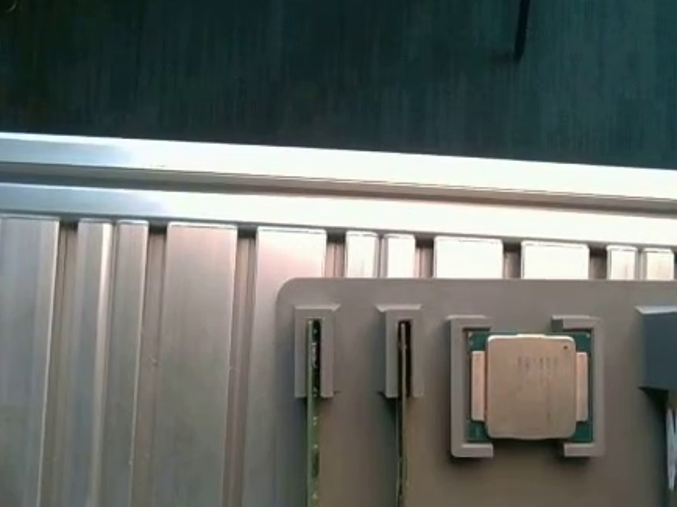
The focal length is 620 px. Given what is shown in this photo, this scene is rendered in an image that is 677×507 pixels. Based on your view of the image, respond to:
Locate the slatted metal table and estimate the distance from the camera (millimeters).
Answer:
[81,395], 268 millimeters

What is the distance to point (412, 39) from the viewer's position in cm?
120.5

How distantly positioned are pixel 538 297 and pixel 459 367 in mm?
50

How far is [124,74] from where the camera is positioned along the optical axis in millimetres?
1168

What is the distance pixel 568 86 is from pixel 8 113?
105.0cm

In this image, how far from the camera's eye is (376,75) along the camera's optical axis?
1190 mm

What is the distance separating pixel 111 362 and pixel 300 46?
40.18 inches

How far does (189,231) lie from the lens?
0.279m

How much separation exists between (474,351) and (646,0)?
125.9cm

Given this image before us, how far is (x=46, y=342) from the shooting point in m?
0.271

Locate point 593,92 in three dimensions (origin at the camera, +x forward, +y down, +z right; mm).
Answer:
(1208, -309, 493)

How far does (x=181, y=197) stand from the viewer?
0.922ft

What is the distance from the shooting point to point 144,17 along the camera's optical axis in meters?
1.187

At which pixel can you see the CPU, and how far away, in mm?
[528, 387], 250 mm

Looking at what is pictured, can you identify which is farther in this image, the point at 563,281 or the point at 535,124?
the point at 535,124

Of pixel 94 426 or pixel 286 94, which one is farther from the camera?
pixel 286 94

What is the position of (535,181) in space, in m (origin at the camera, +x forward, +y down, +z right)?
(0.285, -0.033, 0.091)

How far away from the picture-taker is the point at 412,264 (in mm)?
279
